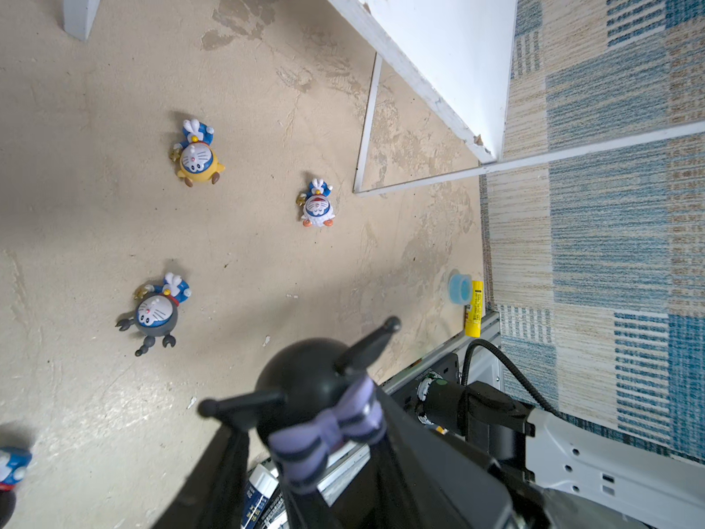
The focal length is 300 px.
- the black-hooded figurine at (303,390) depth (from camera): 8.0 centimetres
- pixel (433,42) distance from lens: 18.6 centimetres
- pixel (153,232) camera distance: 21.4 centimetres
